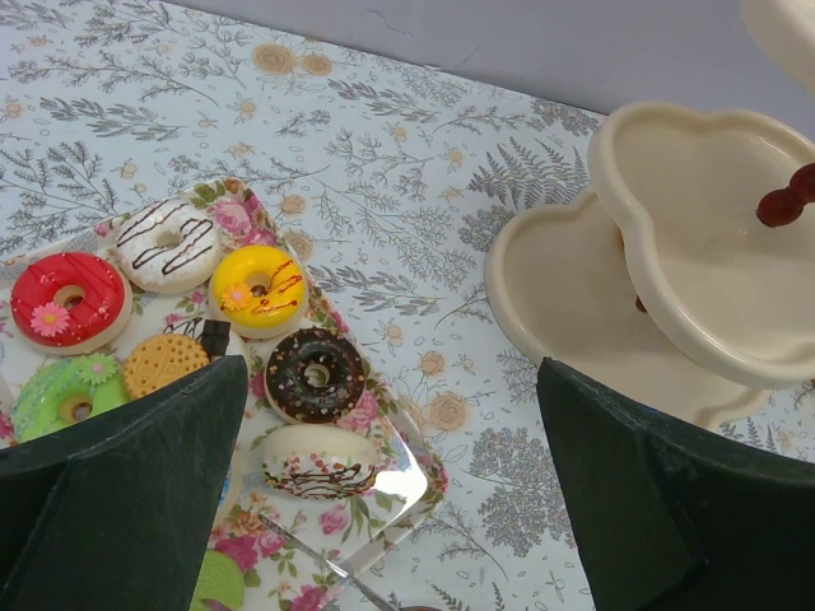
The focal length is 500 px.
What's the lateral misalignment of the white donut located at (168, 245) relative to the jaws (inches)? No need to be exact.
Left 6 inches
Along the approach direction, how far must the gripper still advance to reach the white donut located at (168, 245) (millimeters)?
Roughly 178 millimeters
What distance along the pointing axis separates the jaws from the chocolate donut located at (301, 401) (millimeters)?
Roughly 77 millimeters
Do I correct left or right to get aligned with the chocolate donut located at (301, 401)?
Left
